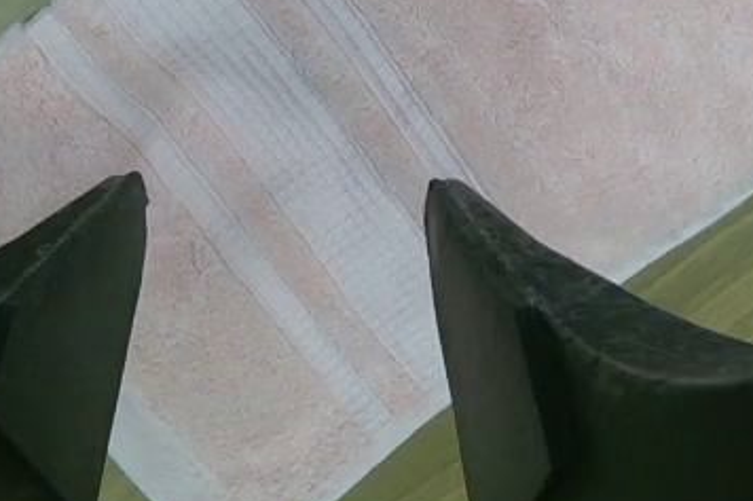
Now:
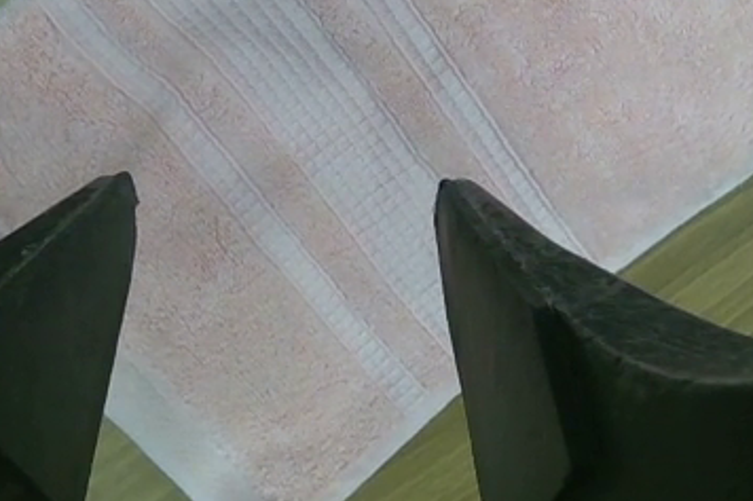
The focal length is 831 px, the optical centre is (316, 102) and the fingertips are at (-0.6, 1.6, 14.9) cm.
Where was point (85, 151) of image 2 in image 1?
[69, 172]
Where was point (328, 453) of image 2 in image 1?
[297, 475]
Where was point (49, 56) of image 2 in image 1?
[40, 83]
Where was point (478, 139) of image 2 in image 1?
[444, 173]
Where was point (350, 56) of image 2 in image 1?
[320, 90]
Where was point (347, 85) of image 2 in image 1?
[319, 119]
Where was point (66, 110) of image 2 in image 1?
[54, 135]
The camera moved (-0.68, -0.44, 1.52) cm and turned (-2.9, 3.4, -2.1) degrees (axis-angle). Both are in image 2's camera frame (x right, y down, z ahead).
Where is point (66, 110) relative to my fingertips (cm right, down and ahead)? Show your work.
In image 1: (54, 135)
Lens distortion: too large to triangulate
Estimated depth ~ 21.6 cm
Right of the camera = (x - centre x) * depth / focal length = (66 - 316) * 21.6 / 831 = -6.5 cm
Down from the camera = (y - centre y) * depth / focal length = (110 - 102) * 21.6 / 831 = 0.2 cm
From the fingertips = (right, down, depth) - fingertips = (-6.5, 0.2, 21.6) - (-0.6, 1.6, 14.9) = (-5.9, -1.4, 6.7) cm
Between the fingers? no
